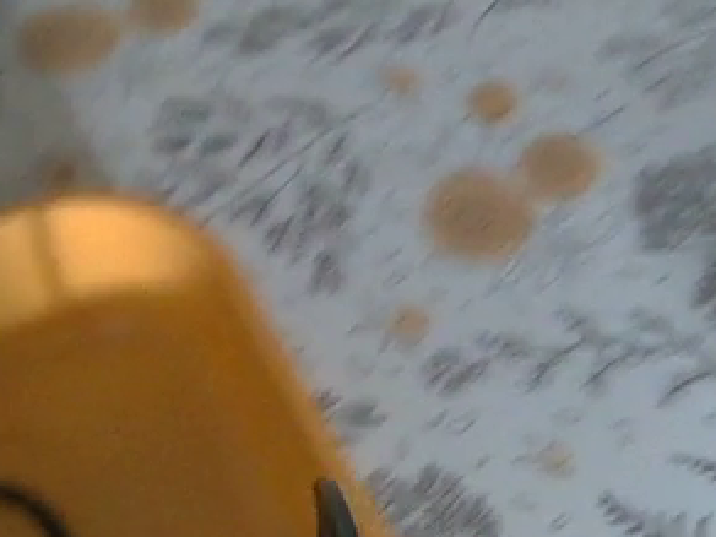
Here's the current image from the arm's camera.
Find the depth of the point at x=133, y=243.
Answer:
28.3 cm.
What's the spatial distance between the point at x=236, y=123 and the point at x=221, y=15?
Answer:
5.7 cm.
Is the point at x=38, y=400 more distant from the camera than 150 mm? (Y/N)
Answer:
Y.
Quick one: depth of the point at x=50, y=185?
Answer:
35.1 cm.
